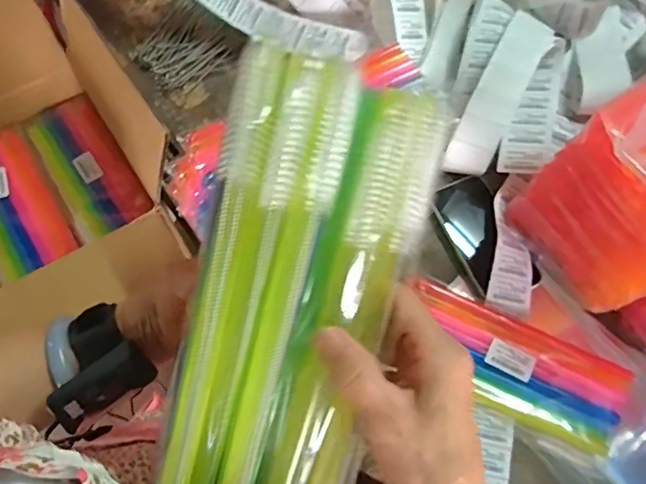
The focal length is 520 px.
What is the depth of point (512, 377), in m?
0.560
